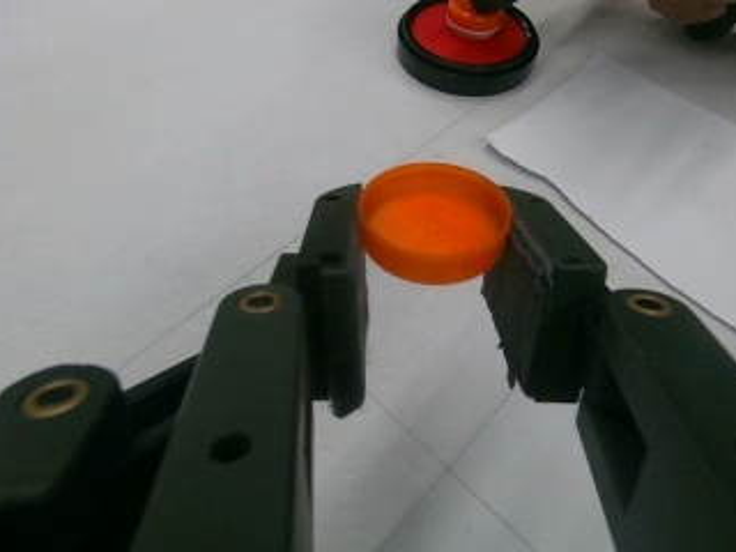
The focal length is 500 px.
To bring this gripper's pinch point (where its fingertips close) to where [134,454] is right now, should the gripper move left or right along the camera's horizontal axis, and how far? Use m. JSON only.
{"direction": "left", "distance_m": 0.041}

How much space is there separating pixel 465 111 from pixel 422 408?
14.1cm

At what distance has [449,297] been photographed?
0.172 meters

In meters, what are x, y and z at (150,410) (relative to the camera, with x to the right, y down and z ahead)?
(-0.031, 0.019, 0.073)

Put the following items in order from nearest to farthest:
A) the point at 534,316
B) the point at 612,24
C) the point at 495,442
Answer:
the point at 534,316, the point at 495,442, the point at 612,24

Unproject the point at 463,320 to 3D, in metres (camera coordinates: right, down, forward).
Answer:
(0.032, 0.015, 0.167)

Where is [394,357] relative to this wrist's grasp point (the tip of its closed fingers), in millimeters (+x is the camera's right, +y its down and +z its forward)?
(-2, 31, 53)

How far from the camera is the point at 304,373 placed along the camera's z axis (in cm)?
7.1

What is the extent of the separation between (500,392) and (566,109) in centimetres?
14.4

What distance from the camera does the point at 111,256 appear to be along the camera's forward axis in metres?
0.180

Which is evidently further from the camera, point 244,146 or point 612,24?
point 612,24

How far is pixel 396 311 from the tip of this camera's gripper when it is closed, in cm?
6.4

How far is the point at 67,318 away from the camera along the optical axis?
166 millimetres

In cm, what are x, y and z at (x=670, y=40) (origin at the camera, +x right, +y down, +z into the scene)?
(16.5, -12.8, 26.1)

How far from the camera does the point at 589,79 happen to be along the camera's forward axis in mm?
239

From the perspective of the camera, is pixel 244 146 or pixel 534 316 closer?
pixel 534 316

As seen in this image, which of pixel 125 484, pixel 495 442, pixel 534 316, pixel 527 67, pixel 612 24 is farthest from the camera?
pixel 612 24

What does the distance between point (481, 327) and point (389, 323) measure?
0.031 metres

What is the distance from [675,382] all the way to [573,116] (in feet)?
0.637

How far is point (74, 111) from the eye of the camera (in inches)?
8.74

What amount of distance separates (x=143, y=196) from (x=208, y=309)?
0.194 feet

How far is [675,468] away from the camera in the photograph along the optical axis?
0.180 feet

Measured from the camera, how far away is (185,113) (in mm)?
222

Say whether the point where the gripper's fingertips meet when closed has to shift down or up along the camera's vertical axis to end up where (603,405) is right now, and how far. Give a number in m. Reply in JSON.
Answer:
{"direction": "down", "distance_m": 0.026}

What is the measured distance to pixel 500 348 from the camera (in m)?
0.161

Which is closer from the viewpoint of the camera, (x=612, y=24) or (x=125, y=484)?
(x=125, y=484)

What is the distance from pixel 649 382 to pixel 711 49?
280 millimetres
